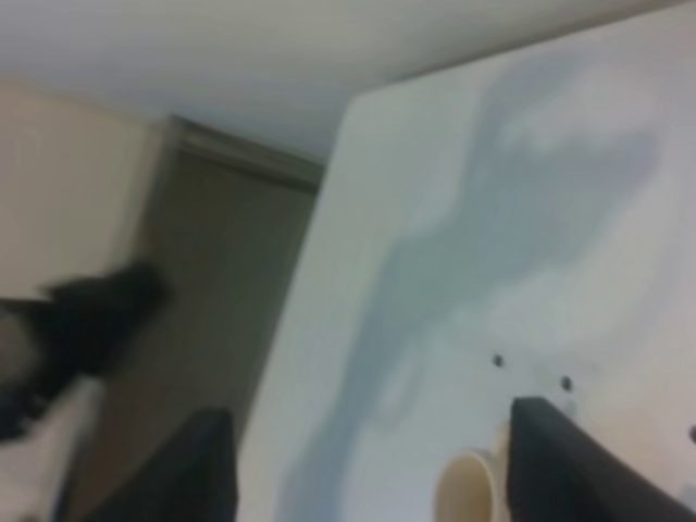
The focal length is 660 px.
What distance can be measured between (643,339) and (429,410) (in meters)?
0.184

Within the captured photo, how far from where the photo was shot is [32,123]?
35.80 inches

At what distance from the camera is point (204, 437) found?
10.2 cm

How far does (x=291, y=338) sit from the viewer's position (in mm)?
772

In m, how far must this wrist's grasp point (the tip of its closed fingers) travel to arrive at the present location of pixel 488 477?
0.231

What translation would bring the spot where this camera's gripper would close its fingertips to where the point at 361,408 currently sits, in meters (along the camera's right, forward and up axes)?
(0.007, 0.436, -0.092)

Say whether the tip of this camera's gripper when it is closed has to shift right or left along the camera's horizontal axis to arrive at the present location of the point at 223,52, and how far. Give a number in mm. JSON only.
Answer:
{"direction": "left", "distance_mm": 127}

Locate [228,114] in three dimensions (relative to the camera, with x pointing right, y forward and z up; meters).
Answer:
(-0.154, 0.845, 0.188)

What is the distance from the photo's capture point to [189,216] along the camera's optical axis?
0.980 m

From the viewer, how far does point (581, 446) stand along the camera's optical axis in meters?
0.096

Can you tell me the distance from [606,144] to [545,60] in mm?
99

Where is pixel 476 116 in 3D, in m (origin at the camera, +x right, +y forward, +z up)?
(0.095, 0.502, 0.110)

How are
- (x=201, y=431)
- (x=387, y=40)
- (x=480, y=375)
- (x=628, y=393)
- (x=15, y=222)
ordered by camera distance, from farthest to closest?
(x=15, y=222), (x=387, y=40), (x=480, y=375), (x=628, y=393), (x=201, y=431)

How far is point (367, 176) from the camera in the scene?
2.229ft

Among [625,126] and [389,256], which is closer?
[625,126]

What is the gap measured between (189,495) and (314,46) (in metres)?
0.552

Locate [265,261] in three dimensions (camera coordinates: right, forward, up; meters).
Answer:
(-0.131, 1.024, 0.002)

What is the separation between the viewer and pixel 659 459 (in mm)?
287

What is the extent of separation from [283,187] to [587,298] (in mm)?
735

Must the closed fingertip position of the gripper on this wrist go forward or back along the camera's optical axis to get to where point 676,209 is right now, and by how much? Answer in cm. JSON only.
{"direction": "forward", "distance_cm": 19.0}

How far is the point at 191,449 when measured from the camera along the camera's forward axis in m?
0.098

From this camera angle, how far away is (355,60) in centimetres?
60.7

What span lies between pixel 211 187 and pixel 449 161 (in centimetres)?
55.0

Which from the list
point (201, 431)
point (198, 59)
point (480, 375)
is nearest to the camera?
point (201, 431)

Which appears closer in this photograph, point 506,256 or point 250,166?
point 506,256

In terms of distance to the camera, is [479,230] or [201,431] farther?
[479,230]

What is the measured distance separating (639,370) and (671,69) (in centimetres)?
15.1
